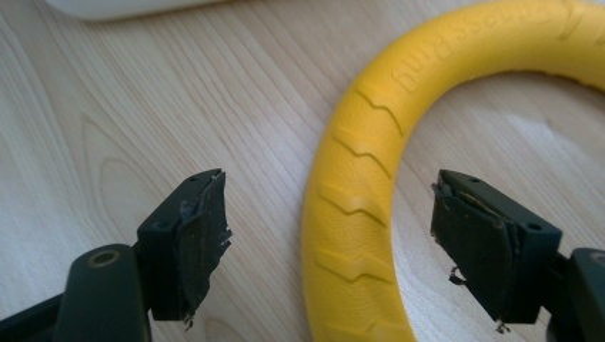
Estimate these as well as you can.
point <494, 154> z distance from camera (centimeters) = 18.6
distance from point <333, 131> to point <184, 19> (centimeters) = 13.3
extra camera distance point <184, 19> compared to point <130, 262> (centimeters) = 13.6
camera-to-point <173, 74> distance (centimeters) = 18.6
